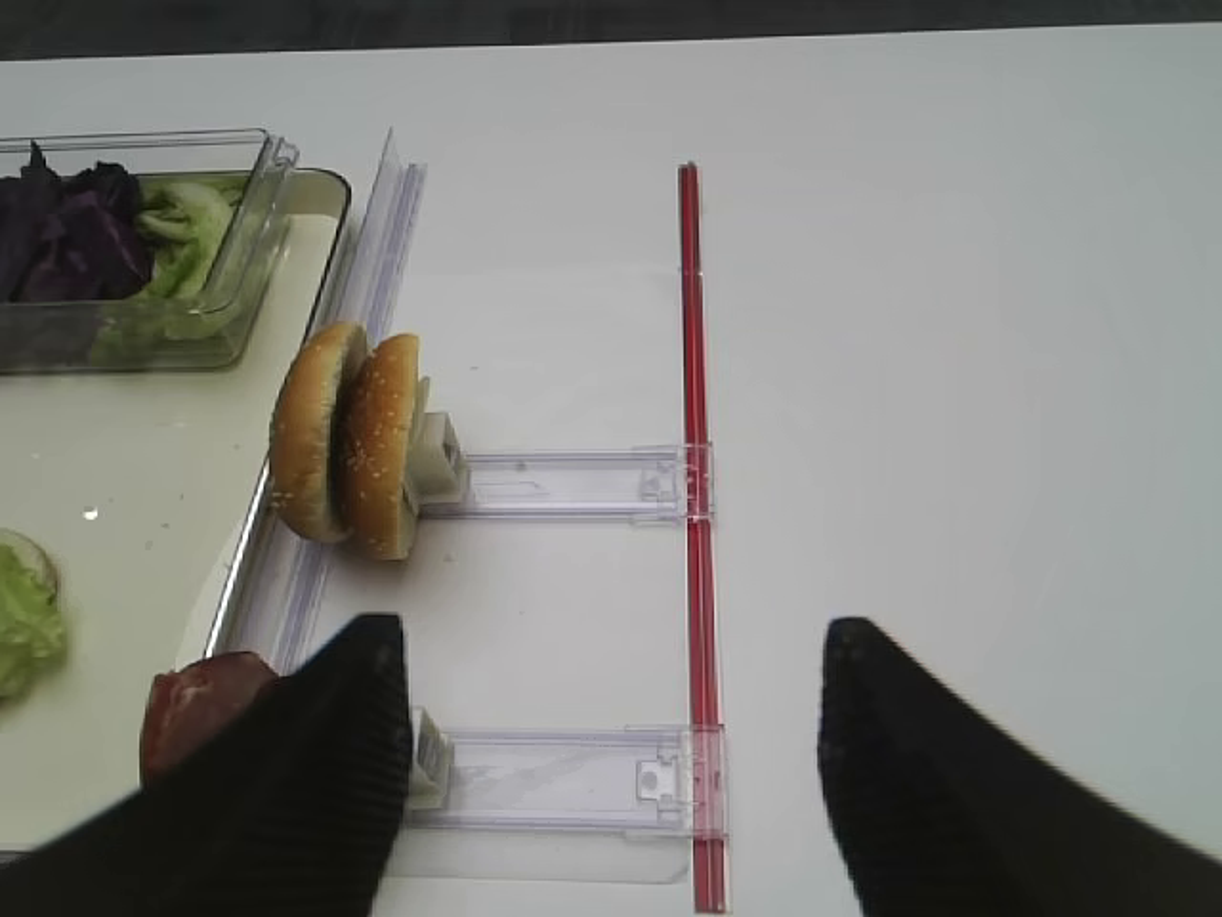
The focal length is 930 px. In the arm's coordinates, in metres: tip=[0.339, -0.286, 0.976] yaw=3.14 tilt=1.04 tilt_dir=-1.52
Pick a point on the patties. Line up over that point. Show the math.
Patties: pixel (193, 709)
Spot straight below the gripper: below the picture
Error right in the picture: about -0.148 m
Error up in the picture: about 0.067 m
Picture right, in the arm's axes = (cos(yaw), sin(yaw)) = (cos(3.14), sin(3.14)) = (-1.000, 0.002)
Picture up, in the arm's axes = (-sin(yaw), cos(yaw)) = (-0.002, -1.000)
Move = error right * picture right + error up * picture up = -0.148 * (-1.000, 0.002) + 0.067 * (-0.002, -1.000) = (0.148, -0.067) m
Target = tip + move = (0.339, -0.286) + (0.148, -0.067) = (0.487, -0.353) m
Distance to move = sqrt(0.148^2 + (-0.067)^2) = 0.162 m
Already lined up (within 0.02 m)? 0.162 >= 0.02, so no
